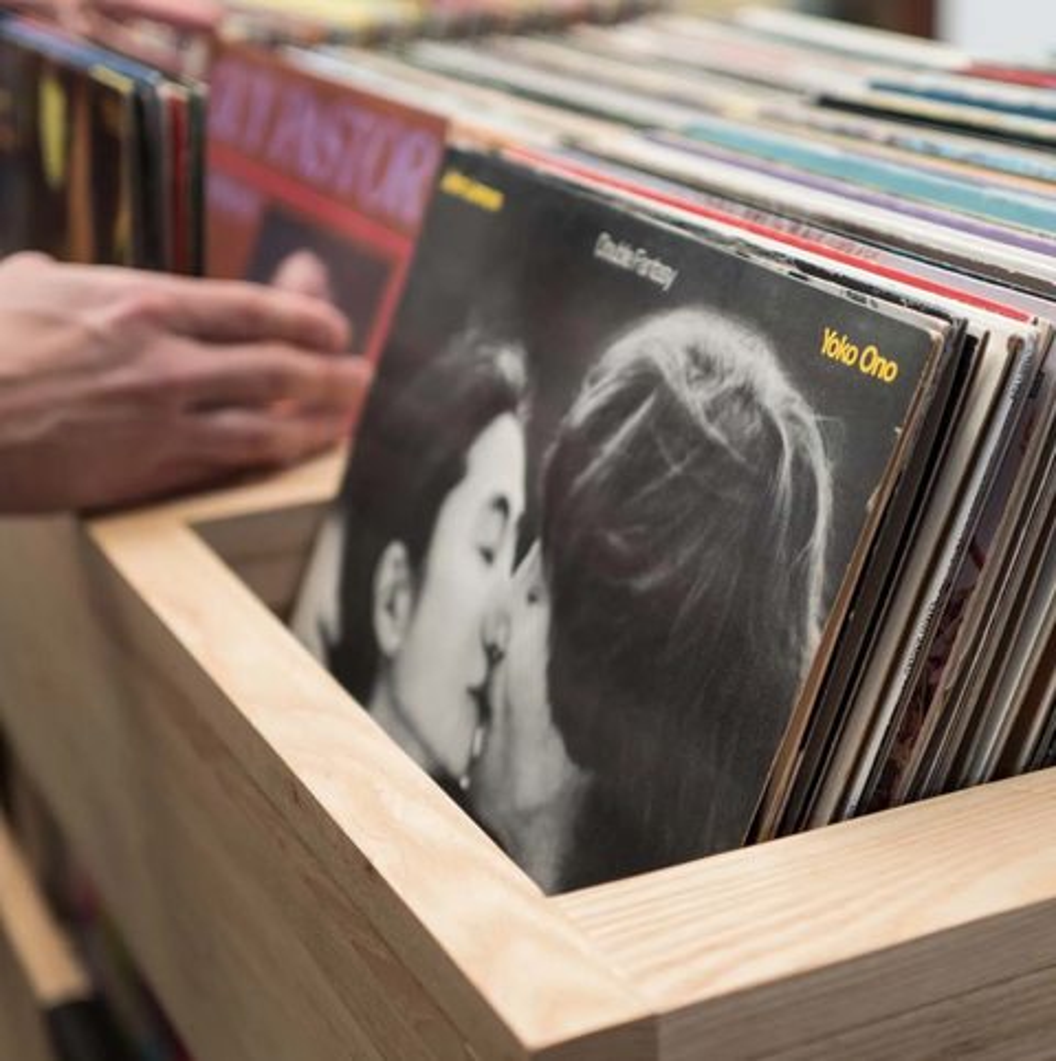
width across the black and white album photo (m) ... 0.3
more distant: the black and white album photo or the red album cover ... red album cover
